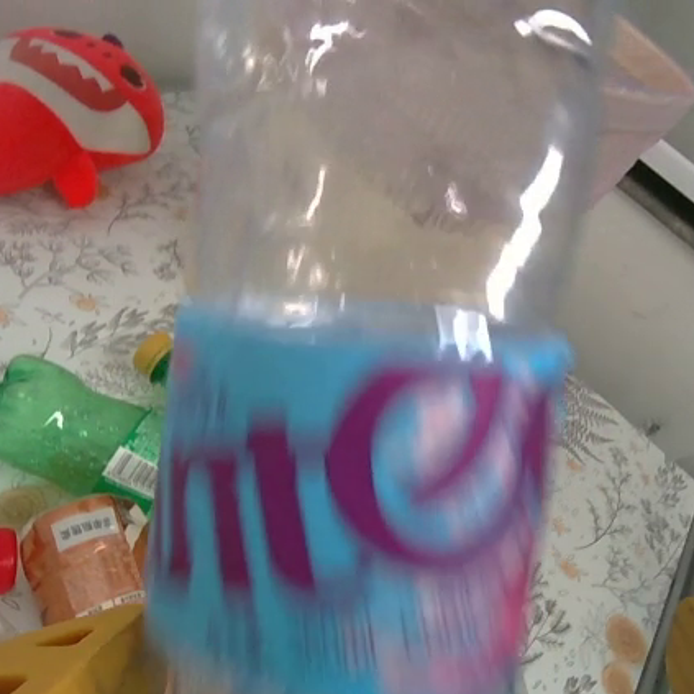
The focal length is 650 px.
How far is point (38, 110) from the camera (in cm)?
46.0
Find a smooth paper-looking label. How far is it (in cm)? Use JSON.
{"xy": [353, 483], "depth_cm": 6.8}
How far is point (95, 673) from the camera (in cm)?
7.6
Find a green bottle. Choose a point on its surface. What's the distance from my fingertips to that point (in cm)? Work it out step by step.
Where the fingertips would meet: at (416, 634), depth ~ 9.3 cm
Green bottle: at (73, 435), depth ~ 33.5 cm
Forward = object depth - fingertip depth = 33.5 - 9.3 = 24.2 cm
Right of the fingertips ~ -17.4 cm
Down from the fingertips ~ -1.3 cm
Distance = sqrt(forward**2 + right**2 + down**2) = sqrt(24.2**2 + (-17.4)**2 + (-1.3)**2) = 29.8 cm
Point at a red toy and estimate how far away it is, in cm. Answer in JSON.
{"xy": [69, 110], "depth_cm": 47.3}
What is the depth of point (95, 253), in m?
0.496
